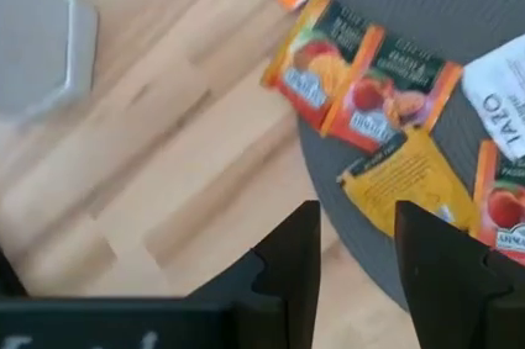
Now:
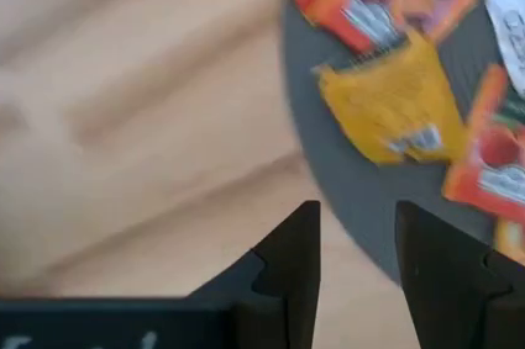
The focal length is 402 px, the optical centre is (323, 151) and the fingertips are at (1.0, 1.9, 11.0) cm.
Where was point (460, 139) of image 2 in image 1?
[470, 211]
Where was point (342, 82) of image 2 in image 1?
[359, 182]
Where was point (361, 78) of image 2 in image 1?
[373, 174]
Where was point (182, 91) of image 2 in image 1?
[231, 210]
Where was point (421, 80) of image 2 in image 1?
[425, 166]
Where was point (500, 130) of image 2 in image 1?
[502, 194]
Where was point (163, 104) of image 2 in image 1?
[218, 222]
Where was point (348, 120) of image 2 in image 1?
[373, 212]
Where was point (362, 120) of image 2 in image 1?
[383, 209]
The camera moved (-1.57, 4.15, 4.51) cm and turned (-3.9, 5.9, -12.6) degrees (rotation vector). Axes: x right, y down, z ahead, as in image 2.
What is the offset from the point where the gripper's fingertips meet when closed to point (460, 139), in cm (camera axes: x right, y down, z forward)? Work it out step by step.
Match in image 1: (470, 211)
Lens distortion: small
With the camera's turn undone = (470, 211) rotated by (3.9, -5.9, 12.6) degrees = (411, 207)
Disparity in y = 207 − 139 = 68 px
Pixels from centre = 207 − 151 = 56 px
Depth = (focal length × move down − pixels from centre × move ahead) / disparity = (402 × 4.15 − 56 × 4.51) / 68 = (1668.3 − 252.56) / 68 = 1415.74 / 68 = 20.8 cm
Right of the camera = (x − centre x) × depth / focal length = (460 − 323) × 20.8 / 402 = 7.1 cm
Down from the camera = (y − centre y) × depth / focal length = (139 − 151) × 20.8 / 402 = -0.6 cm
From the fingertips = (right, down, depth) − fingertips = (7.1, -0.6, 20.8) − (1.0, 1.9, 11.0) = (6.1, -2.5, 9.8) cm
Would closing now pinch that exact spot? no
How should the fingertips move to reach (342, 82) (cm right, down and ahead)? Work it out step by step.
Match in image 1: (359, 182)
Lens distortion: small
With the camera's turn undone = (359, 182) rotated by (3.9, -5.9, 12.6) degrees = (313, 157)
Disparity in y = 157 − 82 = 75 px
Pixels from centre = 157 − 151 = 6 px
Depth = (focal length × move down − pixels from centre × move ahead) / disparity = (402 × 4.15 − 6 × 4.51) / 75 = (1668.3 − 27.06) / 75 = 1641.24 / 75 = 21.9 cm
Right of the camera = (x − centre x) × depth / focal length = (342 − 323) × 21.9 / 402 = 1.0 cm
Down from the camera = (y − centre y) × depth / focal length = (82 − 151) × 21.9 / 402 = -3.8 cm
From the fingertips = (right, down, depth) − fingertips = (1.0, -3.8, 21.9) − (1.0, 1.9, 11.0) = (0.0, -5.7, 10.9) cm
Would closing now pinch that exact spot? no
